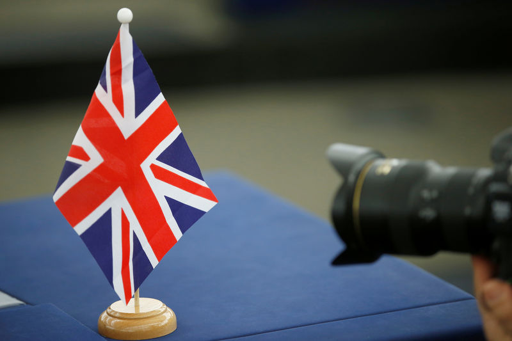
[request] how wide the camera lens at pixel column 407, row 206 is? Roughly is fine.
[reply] approximately 9 centimeters
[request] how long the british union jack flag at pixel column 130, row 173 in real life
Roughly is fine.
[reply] approximately 25 centimeters
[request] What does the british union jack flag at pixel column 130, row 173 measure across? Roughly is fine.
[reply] approximately 13 centimeters
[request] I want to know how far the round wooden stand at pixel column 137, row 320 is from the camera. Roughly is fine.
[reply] approximately 106 centimeters
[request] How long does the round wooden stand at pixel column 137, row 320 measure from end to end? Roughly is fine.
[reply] approximately 7 centimeters
